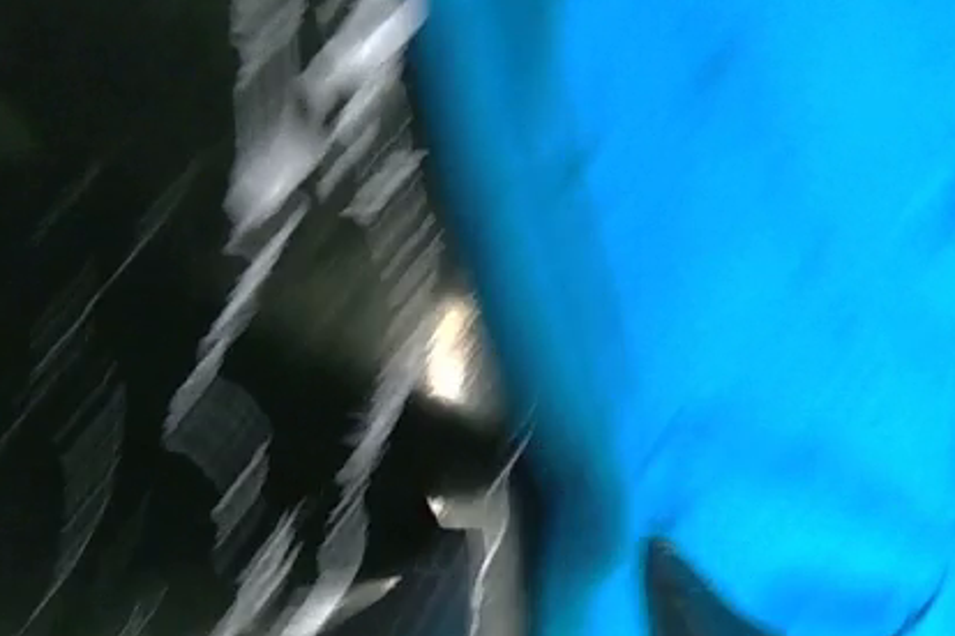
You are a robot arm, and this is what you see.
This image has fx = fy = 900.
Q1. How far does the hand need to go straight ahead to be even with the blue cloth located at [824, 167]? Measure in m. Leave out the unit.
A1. 0.065

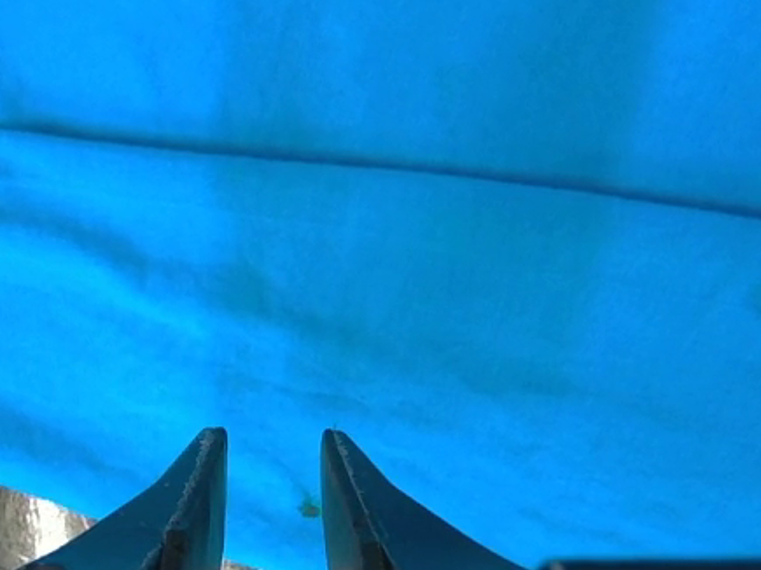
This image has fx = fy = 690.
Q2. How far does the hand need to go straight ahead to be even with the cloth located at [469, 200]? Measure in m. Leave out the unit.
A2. 0.036

